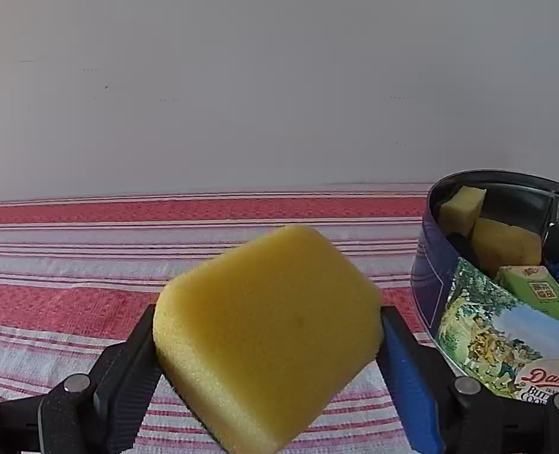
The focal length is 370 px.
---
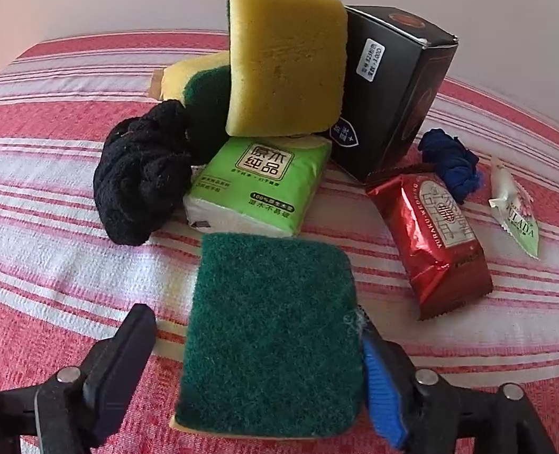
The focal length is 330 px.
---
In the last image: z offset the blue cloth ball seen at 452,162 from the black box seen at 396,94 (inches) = 1.6
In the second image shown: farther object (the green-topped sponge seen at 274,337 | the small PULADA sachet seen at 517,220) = small PULADA sachet
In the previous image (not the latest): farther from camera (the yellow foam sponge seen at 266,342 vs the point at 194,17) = point at 194,17
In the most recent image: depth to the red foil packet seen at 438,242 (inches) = 5.0
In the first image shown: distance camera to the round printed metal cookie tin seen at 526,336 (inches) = 6.0
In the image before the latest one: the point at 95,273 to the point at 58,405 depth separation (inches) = 8.4
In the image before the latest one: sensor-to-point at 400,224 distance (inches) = 14.2
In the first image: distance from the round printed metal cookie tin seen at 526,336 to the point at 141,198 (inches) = 15.9
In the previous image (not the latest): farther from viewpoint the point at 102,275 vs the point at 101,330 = point at 102,275
